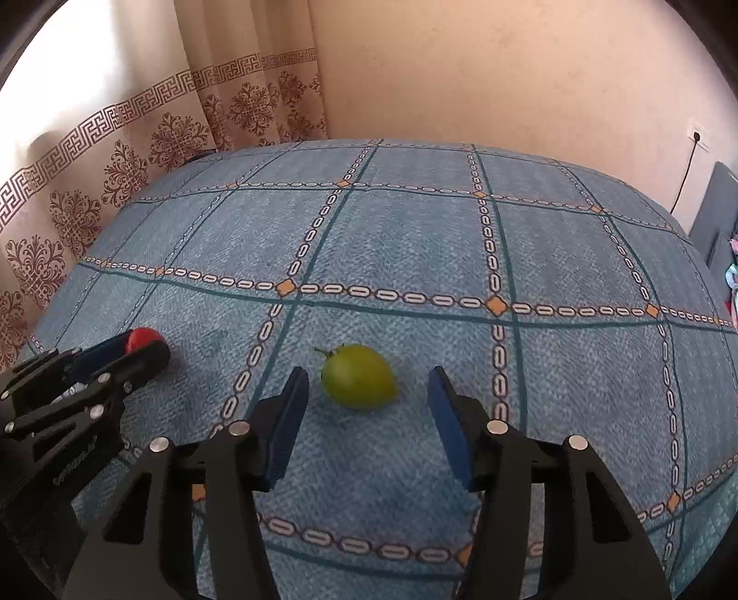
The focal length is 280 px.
Input: I'm curious how wide the green fruit is. [millimetres] Digits only.
Output: 28
Input: How far does the green fruit lie from the point of view of this shot? [millimetres] Digits only.
Output: 107
